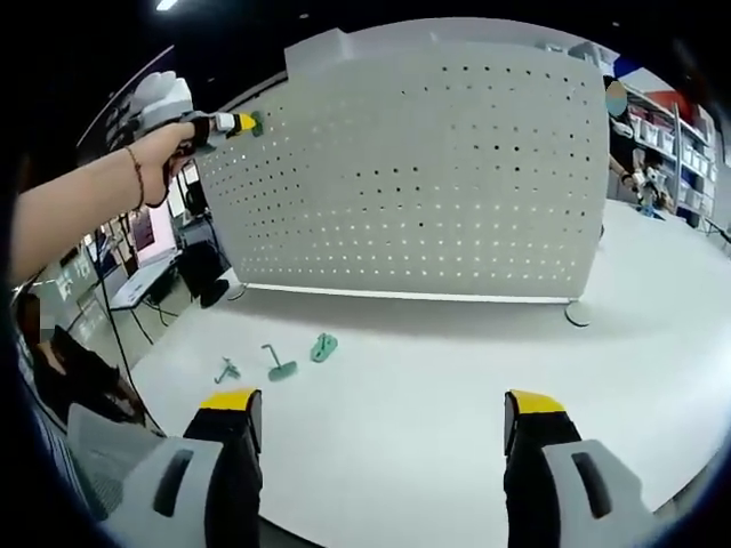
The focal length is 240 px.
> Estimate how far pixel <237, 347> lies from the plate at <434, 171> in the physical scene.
~40.9 cm
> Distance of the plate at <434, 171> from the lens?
~27.3 cm
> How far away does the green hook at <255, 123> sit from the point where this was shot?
~27.7 cm
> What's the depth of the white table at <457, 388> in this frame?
~24.4 cm
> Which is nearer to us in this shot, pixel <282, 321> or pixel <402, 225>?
pixel <402, 225>
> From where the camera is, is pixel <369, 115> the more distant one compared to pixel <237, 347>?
nope
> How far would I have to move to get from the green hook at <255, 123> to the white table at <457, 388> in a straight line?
~46.0 cm
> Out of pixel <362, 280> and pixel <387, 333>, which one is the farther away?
pixel <362, 280>
